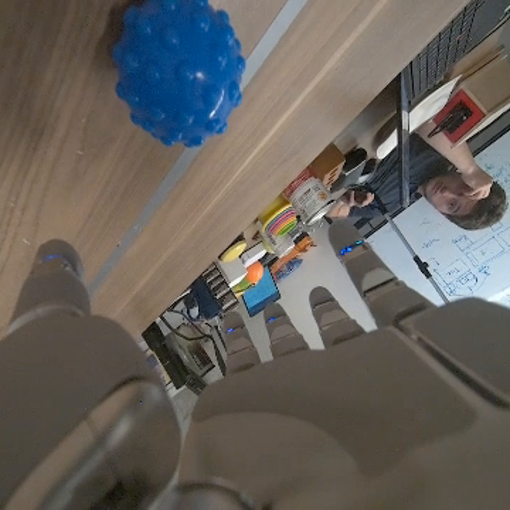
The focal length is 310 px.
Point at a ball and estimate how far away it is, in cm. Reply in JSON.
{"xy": [177, 70], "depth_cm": 13.0}
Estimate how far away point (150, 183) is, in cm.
26.8
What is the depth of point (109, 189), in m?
0.241
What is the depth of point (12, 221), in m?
0.208
